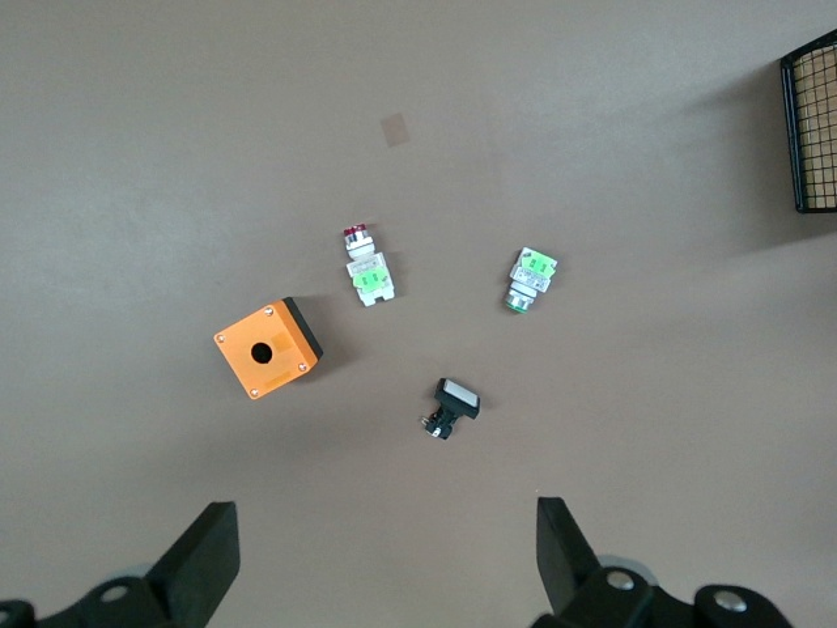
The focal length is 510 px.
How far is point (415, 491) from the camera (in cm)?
59.5
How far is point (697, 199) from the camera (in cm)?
52.4
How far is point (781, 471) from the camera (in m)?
0.576
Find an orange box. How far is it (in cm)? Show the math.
Pixel: (271, 347)
Edge pixels: (233, 369), (307, 327)
Size in pixels = sqrt((307 - 233)**2 + (369 - 327)**2) = 85 px
True size ~ 8.6 cm
Depth = focal length * true size / size in pixels = 510 * 8.6 / 85 = 51.6 cm
